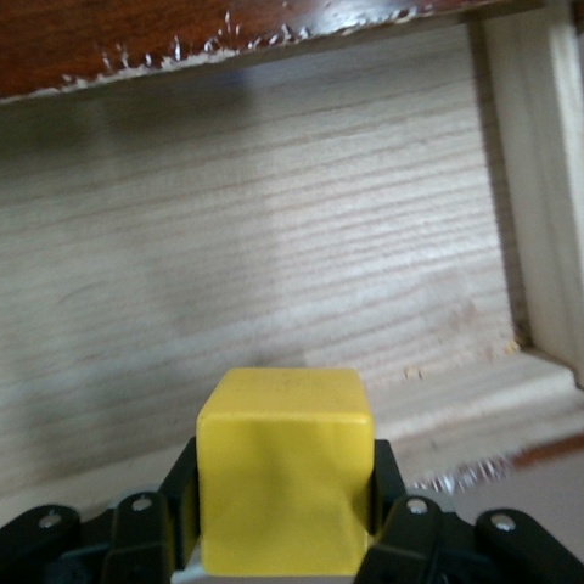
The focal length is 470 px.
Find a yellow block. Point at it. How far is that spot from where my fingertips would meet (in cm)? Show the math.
Where the fingertips would meet: pixel (293, 465), depth ≈ 16.4 cm
Yellow block: pixel (285, 434), depth ≈ 13.0 cm
Forward = object depth − fingertip depth = 13.0 − 16.4 = -3.4 cm
Right of the fingertips ≈ 0.0 cm
Down from the fingertips ≈ -2.1 cm
Straight-line distance = √(forward² + right² + down²) = √((-3.4)² + 0.0² + (-2.1)²) = 4.0 cm
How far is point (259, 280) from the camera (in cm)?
22.9
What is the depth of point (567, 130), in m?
0.191
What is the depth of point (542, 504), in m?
0.300
